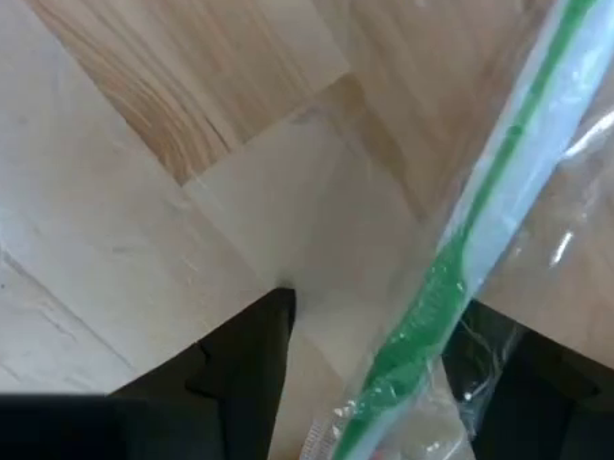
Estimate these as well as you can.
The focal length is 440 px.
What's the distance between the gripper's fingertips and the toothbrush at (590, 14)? 0.074 meters
